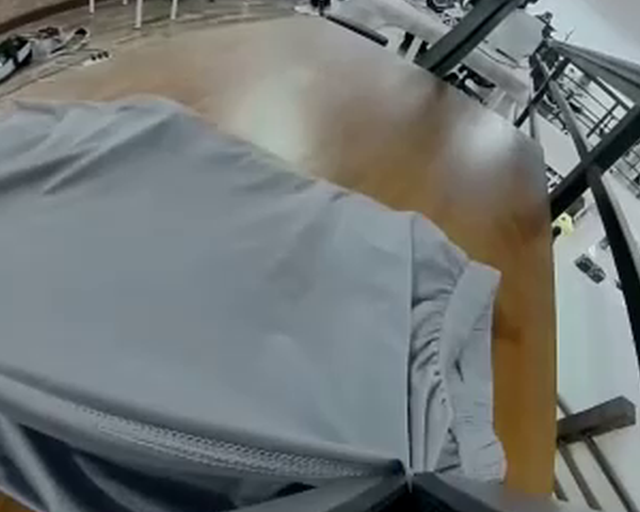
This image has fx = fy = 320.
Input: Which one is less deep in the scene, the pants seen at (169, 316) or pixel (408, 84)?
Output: That's the pants seen at (169, 316).
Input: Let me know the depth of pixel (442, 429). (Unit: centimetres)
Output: Estimated at 15.3 centimetres.
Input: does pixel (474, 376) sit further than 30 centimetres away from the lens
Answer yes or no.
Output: no
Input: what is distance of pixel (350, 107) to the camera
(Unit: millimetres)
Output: 419 millimetres from the camera.
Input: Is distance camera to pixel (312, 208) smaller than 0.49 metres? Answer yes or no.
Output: yes
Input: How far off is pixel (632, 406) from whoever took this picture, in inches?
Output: 46.0 inches from the camera.
